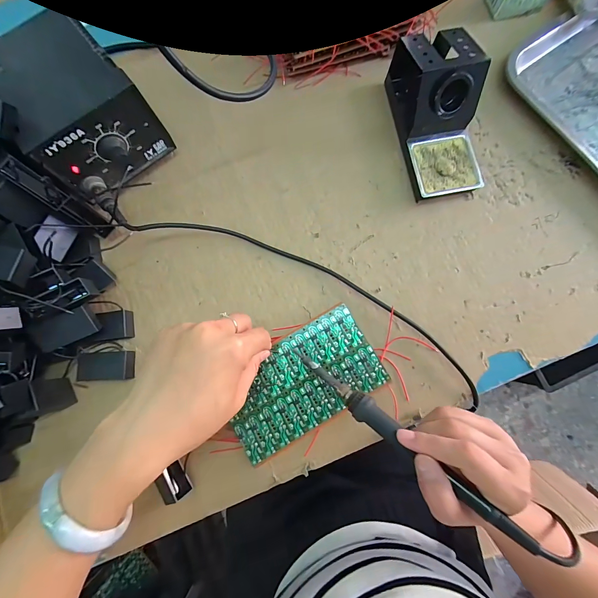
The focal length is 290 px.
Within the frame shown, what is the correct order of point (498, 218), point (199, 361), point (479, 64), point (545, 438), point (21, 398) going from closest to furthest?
point (199, 361) < point (21, 398) < point (479, 64) < point (498, 218) < point (545, 438)

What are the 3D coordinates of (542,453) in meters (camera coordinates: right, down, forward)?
(0.801, 0.508, 0.957)

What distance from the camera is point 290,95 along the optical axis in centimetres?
35.9

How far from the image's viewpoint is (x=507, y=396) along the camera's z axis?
1001 millimetres

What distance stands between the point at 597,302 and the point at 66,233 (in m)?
0.566

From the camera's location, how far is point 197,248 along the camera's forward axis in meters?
0.328

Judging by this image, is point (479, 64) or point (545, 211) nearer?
point (479, 64)

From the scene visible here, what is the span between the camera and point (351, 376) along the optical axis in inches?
11.51

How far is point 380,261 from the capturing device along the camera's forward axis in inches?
12.80

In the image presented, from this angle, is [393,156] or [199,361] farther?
[393,156]

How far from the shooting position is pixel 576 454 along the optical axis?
982 millimetres

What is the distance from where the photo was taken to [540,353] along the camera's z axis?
0.992 ft

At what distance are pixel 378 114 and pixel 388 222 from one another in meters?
0.139

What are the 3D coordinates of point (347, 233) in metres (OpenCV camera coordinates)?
(0.056, -0.074, 0.331)

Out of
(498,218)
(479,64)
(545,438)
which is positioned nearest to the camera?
(479,64)

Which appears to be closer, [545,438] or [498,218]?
[498,218]

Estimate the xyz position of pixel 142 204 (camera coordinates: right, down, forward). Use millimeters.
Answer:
(-180, -109, 335)

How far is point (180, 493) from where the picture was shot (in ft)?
0.863

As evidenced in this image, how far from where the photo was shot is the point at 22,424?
0.289m

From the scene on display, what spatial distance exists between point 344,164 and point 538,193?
0.223m

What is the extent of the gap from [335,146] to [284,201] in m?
0.094

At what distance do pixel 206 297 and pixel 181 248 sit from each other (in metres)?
0.063

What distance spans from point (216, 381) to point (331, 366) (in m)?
0.134
